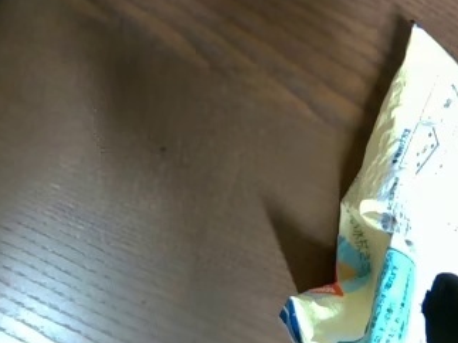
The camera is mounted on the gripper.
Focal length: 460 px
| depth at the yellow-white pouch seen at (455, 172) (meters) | 0.248 |
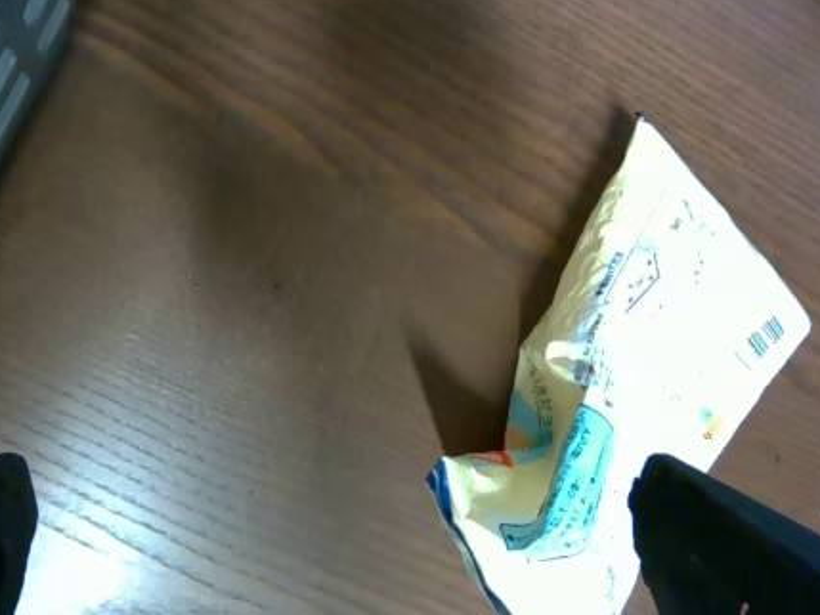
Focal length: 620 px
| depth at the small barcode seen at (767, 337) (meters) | 0.265 |
